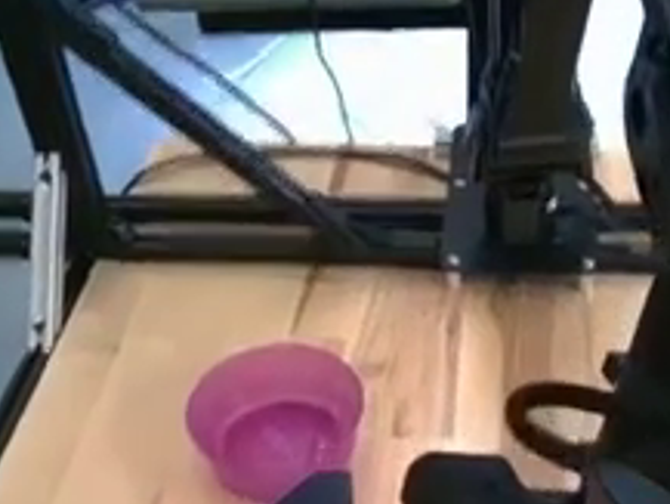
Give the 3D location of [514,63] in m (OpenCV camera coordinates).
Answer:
(0.122, -0.126, 0.685)

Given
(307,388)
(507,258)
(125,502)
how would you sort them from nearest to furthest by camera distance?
(125,502)
(307,388)
(507,258)

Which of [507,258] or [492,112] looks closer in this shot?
[492,112]

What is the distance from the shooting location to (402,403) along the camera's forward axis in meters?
0.718

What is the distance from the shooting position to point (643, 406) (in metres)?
0.348

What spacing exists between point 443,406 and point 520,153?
19.9 centimetres

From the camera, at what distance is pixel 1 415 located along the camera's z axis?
2.436 ft

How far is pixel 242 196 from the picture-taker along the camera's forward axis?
0.902 m

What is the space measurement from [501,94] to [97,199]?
1.146ft

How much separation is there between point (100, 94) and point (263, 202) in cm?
16.9

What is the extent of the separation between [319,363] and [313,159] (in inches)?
11.70

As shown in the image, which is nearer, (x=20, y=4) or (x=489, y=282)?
(x=20, y=4)

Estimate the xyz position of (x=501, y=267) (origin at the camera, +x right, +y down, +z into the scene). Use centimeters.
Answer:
(13.7, 1.4, 81.2)

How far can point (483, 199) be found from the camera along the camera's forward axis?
831 millimetres

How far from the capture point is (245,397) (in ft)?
2.368

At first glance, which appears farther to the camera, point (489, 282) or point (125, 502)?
point (489, 282)

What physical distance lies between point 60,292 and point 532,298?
38.1 cm

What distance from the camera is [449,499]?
0.362 meters

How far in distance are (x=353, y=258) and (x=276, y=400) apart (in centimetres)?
16.7

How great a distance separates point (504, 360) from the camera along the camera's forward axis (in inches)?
29.24

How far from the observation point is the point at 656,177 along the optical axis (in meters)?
0.339

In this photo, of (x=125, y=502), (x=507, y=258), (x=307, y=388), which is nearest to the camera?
(x=125, y=502)

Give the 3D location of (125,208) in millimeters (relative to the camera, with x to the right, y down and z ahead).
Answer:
(-184, -36, 901)
